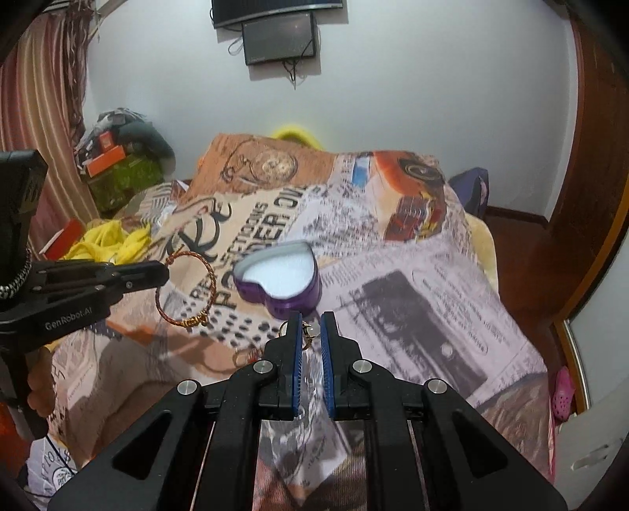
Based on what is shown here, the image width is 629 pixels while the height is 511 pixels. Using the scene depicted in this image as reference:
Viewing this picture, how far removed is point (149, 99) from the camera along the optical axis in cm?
118.2

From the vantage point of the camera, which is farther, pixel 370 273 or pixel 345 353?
pixel 370 273

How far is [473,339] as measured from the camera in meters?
0.192

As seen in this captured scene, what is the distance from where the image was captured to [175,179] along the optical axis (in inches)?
64.08

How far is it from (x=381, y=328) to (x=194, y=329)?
0.637ft

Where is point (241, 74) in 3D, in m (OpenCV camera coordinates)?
(-0.392, -1.101, 1.096)

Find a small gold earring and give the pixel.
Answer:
(308, 334)

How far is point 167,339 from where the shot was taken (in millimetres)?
207

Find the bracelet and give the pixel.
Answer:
(205, 275)

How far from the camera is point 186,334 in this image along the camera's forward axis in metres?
0.225

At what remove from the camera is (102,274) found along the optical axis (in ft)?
0.401

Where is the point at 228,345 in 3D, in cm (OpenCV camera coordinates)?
(-8.0, 8.6, 22.6)

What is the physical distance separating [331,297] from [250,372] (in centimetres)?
20.3

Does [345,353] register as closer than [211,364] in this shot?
Yes

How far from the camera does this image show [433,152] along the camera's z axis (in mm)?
1254

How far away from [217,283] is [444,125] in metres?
1.504

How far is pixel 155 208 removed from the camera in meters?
0.924

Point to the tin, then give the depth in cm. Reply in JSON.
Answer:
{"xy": [291, 299], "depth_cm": 23.5}

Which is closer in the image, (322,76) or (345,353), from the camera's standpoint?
(345,353)

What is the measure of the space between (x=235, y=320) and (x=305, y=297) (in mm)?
83
